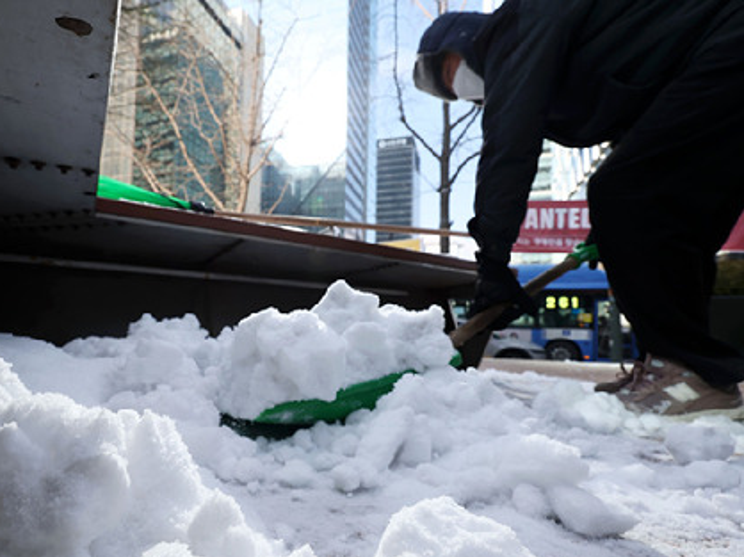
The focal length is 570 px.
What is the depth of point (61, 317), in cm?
146.2
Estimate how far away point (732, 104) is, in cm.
103.3
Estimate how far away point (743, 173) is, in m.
1.095
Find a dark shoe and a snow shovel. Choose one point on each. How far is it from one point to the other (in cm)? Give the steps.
Dark shoe: pixel (679, 392), depth ≈ 114.5 cm
Snow shovel: pixel (381, 387), depth ≈ 98.6 cm
Gap in the image plane ≈ 62.2 cm
Depth gap = 114.5 - 98.6 = 15.9 cm
Straight-line distance = sqrt(gap in the image plane^2 + depth gap^2) = sqrt(62.2^2 + 15.9^2) = 64.2 cm
